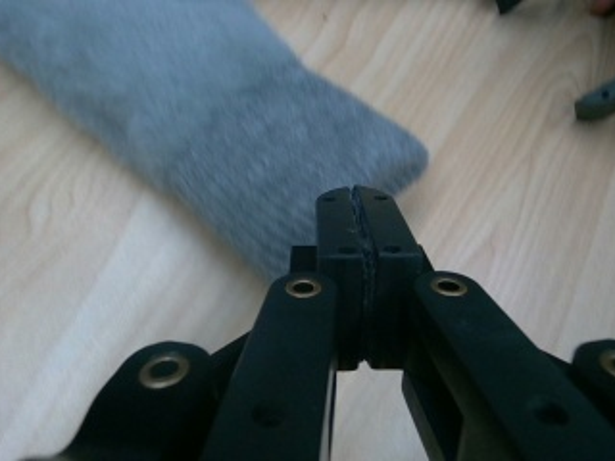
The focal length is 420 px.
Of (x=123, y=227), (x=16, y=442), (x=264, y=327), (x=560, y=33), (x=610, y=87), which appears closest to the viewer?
(x=264, y=327)

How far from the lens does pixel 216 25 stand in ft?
0.63

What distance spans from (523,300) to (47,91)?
21.8cm

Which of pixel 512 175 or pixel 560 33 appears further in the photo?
pixel 560 33

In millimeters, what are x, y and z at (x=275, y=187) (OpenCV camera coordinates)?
(-12, -16, 156)

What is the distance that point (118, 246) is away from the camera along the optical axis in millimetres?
159

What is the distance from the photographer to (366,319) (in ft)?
0.28

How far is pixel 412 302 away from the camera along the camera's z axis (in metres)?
0.08

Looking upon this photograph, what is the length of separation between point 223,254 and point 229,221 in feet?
0.05

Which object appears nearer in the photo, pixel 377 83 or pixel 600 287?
pixel 600 287

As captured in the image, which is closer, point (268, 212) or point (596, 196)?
point (268, 212)

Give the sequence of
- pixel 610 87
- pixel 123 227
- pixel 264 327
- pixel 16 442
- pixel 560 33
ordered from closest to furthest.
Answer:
pixel 264 327 → pixel 16 442 → pixel 123 227 → pixel 610 87 → pixel 560 33

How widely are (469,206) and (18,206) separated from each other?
0.18 meters

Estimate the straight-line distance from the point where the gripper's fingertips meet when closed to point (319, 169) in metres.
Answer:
0.06

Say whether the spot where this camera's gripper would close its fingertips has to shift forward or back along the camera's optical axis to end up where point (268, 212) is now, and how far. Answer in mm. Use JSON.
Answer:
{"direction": "forward", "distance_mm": 38}

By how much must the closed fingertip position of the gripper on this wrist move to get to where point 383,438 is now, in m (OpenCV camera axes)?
(0.011, 0.064, 0.026)

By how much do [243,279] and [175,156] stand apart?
0.06 metres

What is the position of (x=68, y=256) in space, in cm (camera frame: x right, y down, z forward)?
(-8.8, 1.0, 15.6)

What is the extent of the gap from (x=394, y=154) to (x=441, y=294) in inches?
4.17

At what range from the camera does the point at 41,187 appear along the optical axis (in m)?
0.17

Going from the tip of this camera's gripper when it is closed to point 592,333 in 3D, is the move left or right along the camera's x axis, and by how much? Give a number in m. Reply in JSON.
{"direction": "right", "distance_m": 0.097}

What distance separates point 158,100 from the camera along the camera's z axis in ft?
0.56

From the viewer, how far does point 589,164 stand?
195 millimetres

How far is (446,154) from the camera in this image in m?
0.19

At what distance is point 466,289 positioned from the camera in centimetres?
7.5

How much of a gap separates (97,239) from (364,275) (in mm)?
118

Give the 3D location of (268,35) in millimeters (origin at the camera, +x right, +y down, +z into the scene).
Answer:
(-18, -92, 195)
